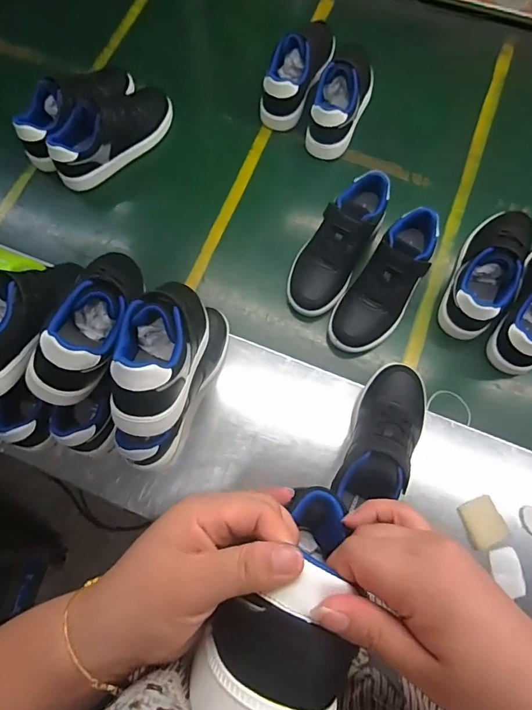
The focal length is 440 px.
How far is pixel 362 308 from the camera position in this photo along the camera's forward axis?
61.0cm

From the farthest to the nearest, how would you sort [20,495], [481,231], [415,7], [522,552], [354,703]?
[20,495]
[415,7]
[481,231]
[522,552]
[354,703]

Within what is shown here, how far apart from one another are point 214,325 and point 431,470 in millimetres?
339

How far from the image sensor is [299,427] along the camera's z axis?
23.77 inches

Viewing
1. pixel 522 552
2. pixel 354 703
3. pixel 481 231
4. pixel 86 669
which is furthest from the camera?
pixel 481 231

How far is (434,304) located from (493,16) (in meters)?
0.646

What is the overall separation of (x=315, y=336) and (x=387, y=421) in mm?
189

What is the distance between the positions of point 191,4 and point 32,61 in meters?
0.388

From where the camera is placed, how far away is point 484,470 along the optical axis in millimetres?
558

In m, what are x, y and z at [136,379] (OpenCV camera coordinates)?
(-0.116, 0.022, 0.393)

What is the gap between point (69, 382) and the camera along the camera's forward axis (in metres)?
0.460

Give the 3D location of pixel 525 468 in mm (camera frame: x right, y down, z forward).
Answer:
(332, 145, 559)

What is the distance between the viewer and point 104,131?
2.214 ft

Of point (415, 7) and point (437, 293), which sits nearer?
point (437, 293)

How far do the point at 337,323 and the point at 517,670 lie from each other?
0.471 meters

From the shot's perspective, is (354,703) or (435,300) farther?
(435,300)

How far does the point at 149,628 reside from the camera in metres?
0.194

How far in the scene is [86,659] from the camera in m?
0.204

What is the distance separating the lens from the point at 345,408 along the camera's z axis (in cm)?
59.4

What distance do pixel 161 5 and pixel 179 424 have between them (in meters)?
1.012

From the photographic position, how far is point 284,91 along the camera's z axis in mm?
694

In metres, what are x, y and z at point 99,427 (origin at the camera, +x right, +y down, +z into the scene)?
(-0.198, 0.087, 0.521)
